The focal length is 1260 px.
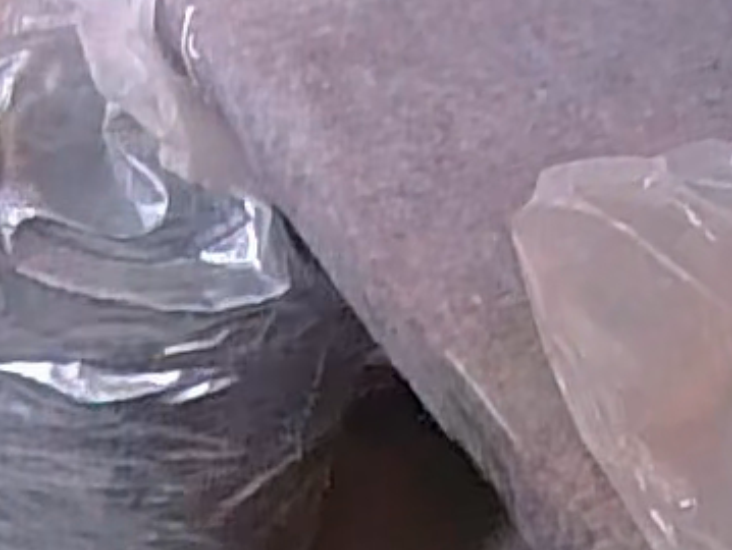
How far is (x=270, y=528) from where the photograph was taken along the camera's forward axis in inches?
28.99

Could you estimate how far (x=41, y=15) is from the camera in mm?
658

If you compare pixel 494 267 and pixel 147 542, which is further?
pixel 147 542

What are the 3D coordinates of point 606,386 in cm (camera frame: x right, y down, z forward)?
(7.3, 3.3, 38.6)

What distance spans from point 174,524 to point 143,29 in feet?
0.956

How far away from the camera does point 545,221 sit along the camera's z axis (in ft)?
1.268

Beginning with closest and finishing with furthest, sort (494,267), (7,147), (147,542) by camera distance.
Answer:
(494,267) → (7,147) → (147,542)

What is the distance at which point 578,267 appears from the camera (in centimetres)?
39.2

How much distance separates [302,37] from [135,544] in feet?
1.058

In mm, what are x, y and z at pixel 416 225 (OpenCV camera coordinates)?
(19, -19, 471)

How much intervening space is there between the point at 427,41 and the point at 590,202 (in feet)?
0.633

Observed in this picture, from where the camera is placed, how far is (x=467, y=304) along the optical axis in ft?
1.448

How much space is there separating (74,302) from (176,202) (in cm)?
7.1

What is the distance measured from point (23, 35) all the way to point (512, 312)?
346mm

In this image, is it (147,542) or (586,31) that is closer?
(586,31)

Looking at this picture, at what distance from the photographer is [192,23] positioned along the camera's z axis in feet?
1.921

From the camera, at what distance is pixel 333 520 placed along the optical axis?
2.446 ft

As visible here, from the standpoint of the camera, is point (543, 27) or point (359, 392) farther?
point (359, 392)

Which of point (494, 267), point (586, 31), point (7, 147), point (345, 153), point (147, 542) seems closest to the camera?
point (494, 267)

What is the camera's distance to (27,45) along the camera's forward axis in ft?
2.156

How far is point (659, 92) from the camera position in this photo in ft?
1.751

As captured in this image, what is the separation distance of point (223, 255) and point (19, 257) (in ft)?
0.328

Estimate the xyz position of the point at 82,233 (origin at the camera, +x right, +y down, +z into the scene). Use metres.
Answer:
(-0.141, -0.021, 0.637)
